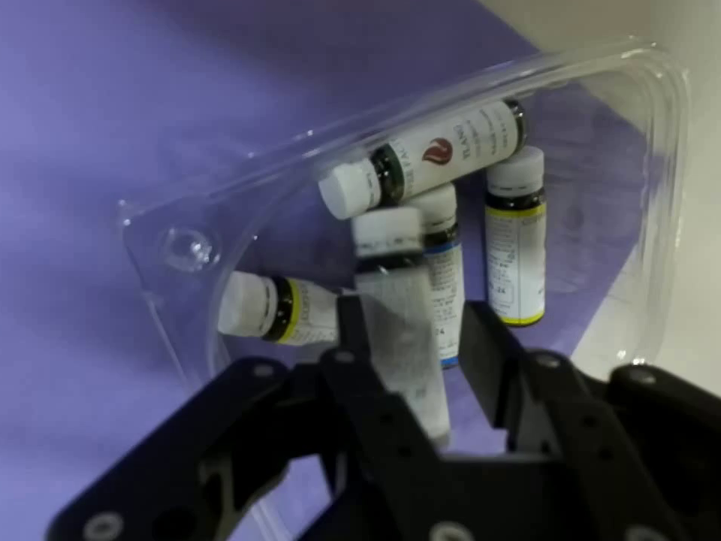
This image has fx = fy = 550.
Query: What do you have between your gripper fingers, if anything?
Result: A small white-capped bottle
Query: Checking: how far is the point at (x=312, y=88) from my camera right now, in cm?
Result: 18.9 cm
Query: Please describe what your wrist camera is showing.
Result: A black gripper is over a clear plastic container of small, dark, white-capped bottles with labels, set on a purple surface.
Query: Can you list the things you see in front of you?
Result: Small white-capped bottles, clear plastic container, purple surface, black gripper
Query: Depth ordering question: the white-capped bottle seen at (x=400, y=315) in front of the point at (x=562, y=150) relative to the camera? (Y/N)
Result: Y
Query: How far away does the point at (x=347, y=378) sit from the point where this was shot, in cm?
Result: 11.8 cm
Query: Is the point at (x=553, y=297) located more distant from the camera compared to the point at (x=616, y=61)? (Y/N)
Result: Y
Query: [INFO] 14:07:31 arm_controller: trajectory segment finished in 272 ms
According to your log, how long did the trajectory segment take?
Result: 272 ms
